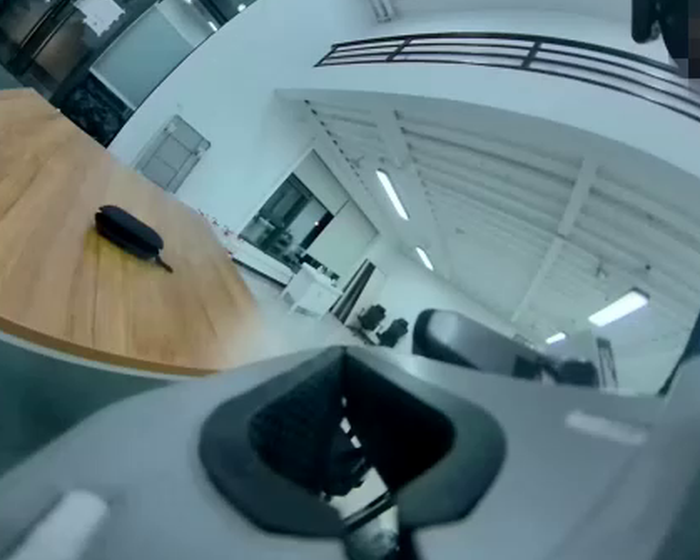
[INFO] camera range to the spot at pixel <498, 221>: 253 centimeters
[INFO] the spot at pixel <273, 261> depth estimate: 442 centimeters
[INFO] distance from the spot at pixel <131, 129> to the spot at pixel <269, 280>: 327 centimeters
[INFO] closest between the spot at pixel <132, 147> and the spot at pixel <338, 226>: the spot at pixel <132, 147>
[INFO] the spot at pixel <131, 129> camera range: 196 centimeters
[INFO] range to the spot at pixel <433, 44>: 179 centimeters
